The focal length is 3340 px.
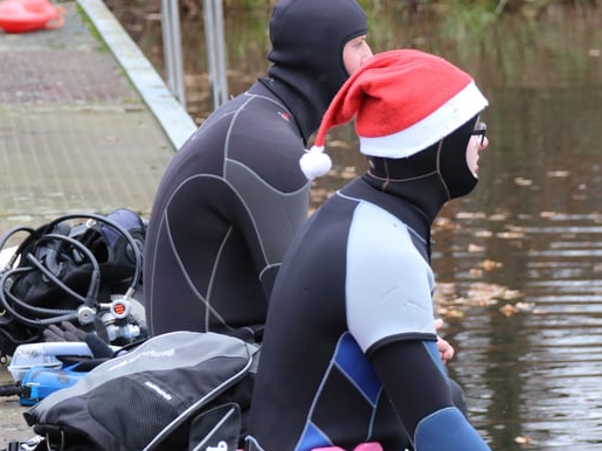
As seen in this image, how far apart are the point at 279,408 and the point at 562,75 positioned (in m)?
22.2

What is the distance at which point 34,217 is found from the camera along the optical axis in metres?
14.8

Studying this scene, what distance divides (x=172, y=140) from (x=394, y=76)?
1033 cm

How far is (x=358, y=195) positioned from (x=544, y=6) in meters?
32.5

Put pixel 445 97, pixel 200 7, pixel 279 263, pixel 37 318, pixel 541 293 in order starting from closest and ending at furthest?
pixel 445 97 < pixel 279 263 < pixel 37 318 < pixel 541 293 < pixel 200 7

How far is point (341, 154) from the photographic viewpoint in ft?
76.7

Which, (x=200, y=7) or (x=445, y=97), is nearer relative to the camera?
(x=445, y=97)

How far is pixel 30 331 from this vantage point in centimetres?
1102

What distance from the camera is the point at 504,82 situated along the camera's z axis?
28856mm

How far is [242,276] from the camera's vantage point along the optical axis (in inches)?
369

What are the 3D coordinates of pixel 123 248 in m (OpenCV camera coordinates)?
(-0.61, 0.08, 11.42)

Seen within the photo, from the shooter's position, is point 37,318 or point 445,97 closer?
point 445,97

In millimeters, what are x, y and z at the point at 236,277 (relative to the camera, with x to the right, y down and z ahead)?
(-180, 146, 9371)

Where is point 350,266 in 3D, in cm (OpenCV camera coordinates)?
(11, 9, 728)

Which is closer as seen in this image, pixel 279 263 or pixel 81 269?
pixel 279 263

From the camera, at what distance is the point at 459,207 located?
2034 centimetres

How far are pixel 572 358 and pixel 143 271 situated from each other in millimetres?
4176

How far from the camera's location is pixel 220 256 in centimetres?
933

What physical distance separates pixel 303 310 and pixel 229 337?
106 cm

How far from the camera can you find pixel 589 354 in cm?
1437

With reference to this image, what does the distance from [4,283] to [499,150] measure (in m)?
12.5

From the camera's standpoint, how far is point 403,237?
7.33 metres

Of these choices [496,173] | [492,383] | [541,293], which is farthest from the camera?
[496,173]
